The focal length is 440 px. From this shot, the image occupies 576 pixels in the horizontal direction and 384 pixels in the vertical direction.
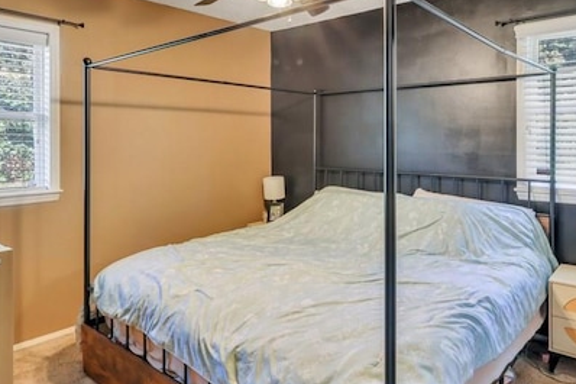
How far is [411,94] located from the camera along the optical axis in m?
3.48

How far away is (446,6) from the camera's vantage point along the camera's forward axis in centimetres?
320

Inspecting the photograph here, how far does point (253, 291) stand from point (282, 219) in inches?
59.2

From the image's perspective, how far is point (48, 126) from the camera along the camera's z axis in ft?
9.92

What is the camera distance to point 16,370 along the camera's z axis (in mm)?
2725

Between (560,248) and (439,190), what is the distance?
2.92 feet

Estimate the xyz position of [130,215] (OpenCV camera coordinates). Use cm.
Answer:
(-121, 17, 348)

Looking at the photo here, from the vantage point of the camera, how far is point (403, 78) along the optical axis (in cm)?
353

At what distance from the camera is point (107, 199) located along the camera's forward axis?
3.33m

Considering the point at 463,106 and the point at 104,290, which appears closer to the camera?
the point at 104,290

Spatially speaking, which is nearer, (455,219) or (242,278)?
(242,278)

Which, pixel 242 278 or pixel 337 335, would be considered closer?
pixel 337 335

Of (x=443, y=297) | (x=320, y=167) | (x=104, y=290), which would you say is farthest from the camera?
(x=320, y=167)

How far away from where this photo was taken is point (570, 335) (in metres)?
2.49

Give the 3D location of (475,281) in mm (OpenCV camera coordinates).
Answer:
(928, 437, 2191)

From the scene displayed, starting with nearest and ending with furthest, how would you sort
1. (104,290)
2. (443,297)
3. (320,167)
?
(443,297), (104,290), (320,167)

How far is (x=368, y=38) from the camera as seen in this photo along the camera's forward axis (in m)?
3.68

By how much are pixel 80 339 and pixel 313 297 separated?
148 cm

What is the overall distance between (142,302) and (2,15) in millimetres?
2073

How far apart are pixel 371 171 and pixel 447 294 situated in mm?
1901

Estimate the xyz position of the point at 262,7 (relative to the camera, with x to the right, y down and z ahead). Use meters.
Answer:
(-0.21, -1.56, 3.61)

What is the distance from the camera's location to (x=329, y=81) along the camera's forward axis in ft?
13.1

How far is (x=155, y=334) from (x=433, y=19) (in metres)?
2.90
